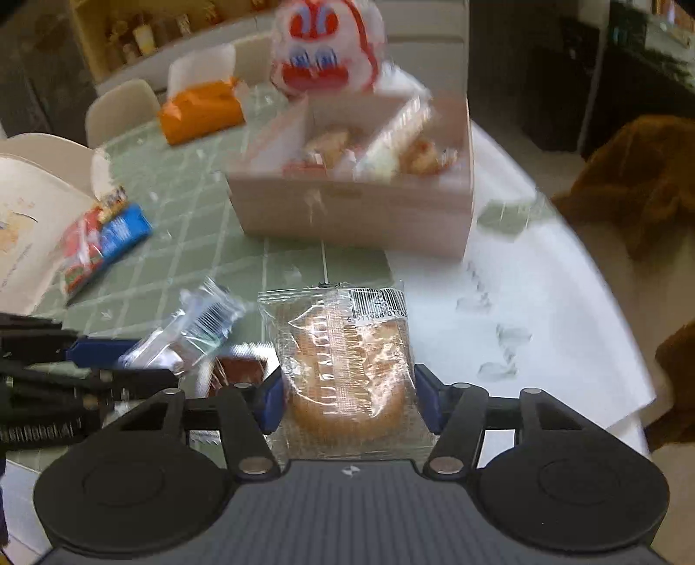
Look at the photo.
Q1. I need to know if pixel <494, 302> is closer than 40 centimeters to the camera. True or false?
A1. true

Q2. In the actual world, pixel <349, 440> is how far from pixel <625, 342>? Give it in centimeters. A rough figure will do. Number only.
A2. 21

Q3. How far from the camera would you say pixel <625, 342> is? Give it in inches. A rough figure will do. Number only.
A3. 7

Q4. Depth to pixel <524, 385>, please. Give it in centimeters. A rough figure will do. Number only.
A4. 18

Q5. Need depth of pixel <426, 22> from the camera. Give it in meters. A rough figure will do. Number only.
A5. 0.95

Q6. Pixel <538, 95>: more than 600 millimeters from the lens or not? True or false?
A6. true

